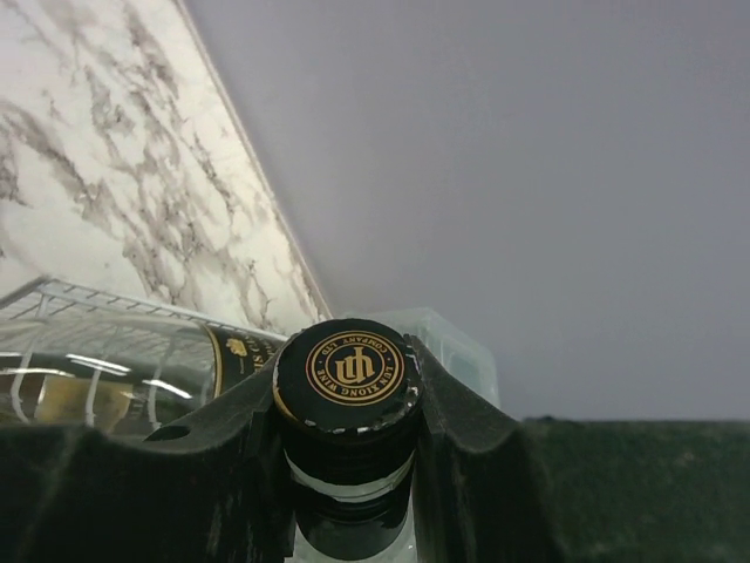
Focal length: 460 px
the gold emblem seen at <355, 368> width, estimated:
1.9 cm
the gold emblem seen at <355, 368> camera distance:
9.0 cm
